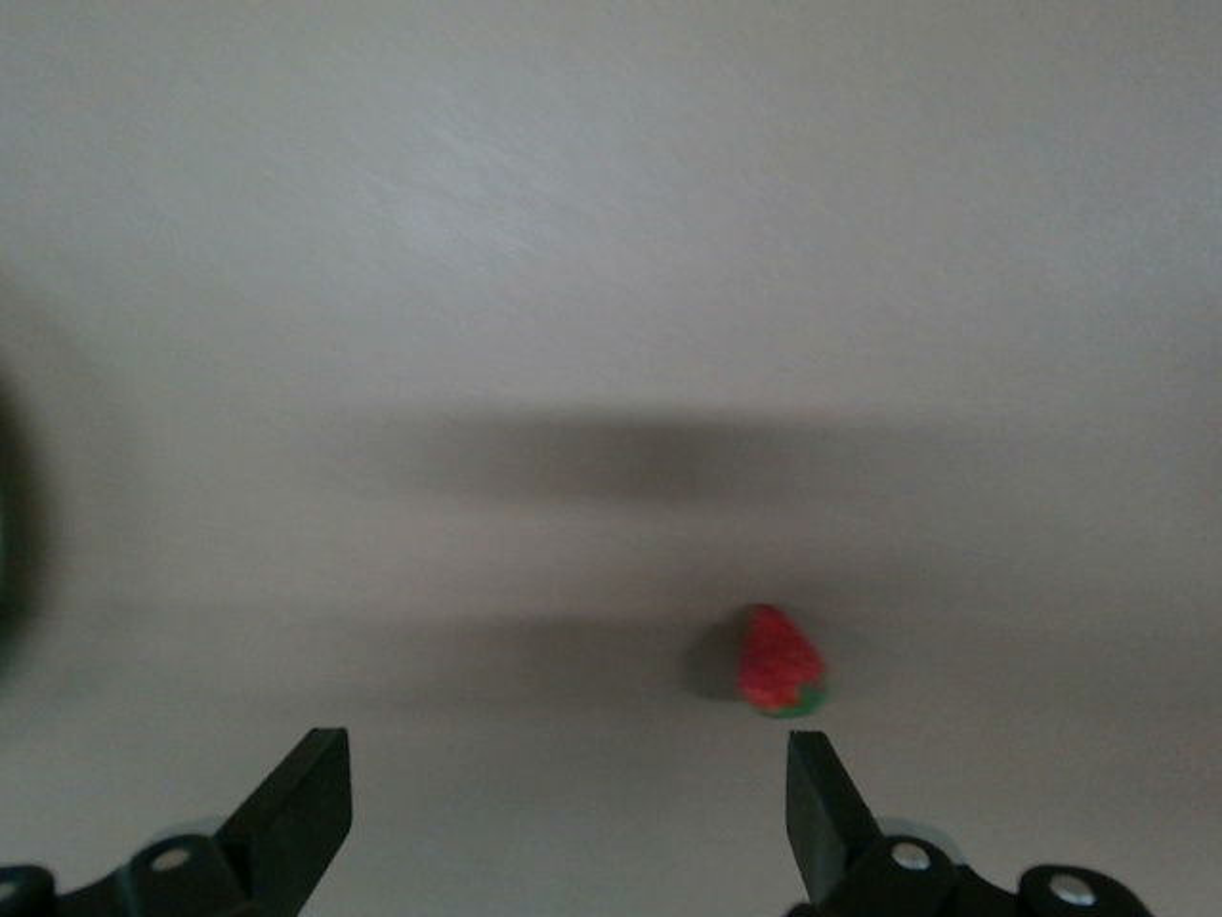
[request] Exceeds 1 cm in width: the red strawberry? Write 1 for yes and 0 for no.
[reply] 1
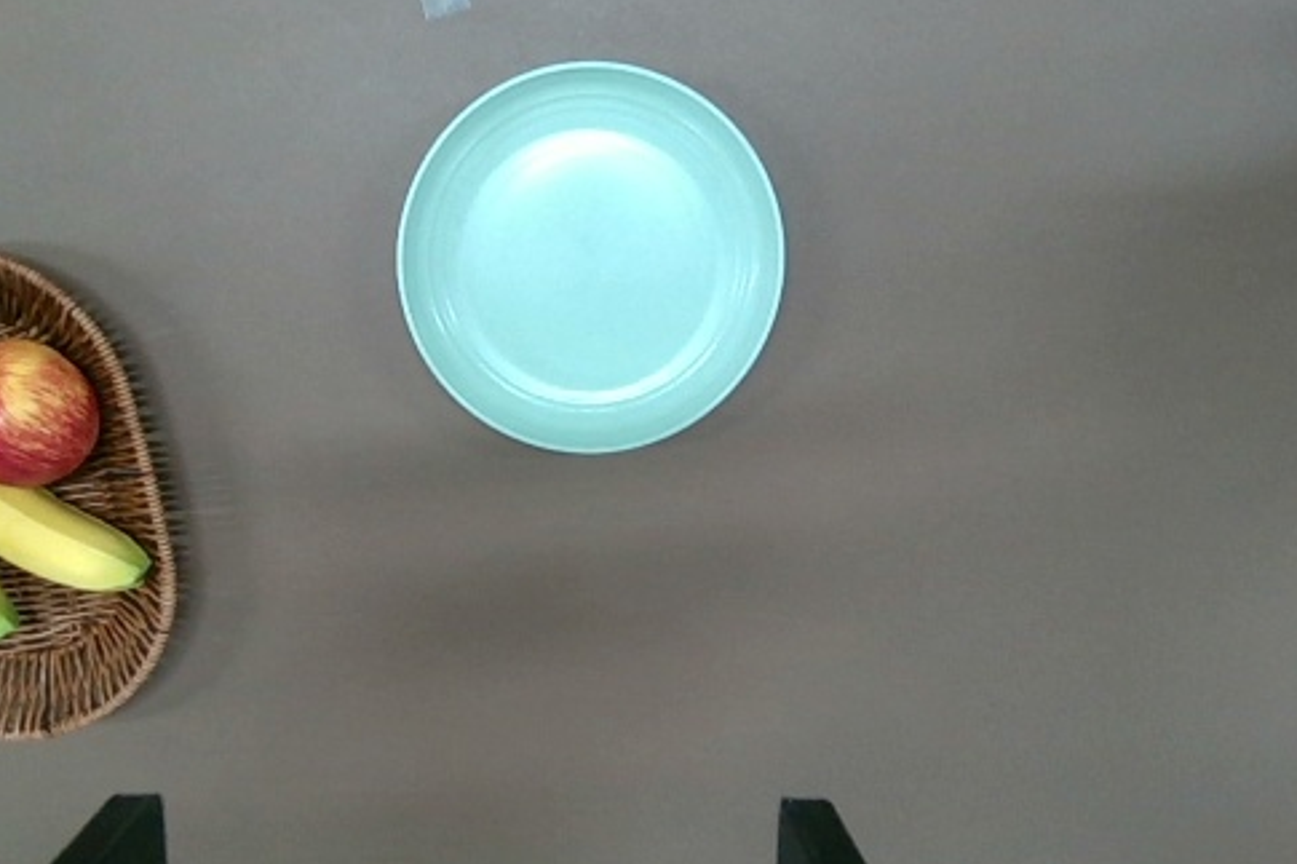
[request] Exceeds 9.6 cm in width: the plate @ <589, 250>? Write 1 for yes and 0 for no.
[reply] 1
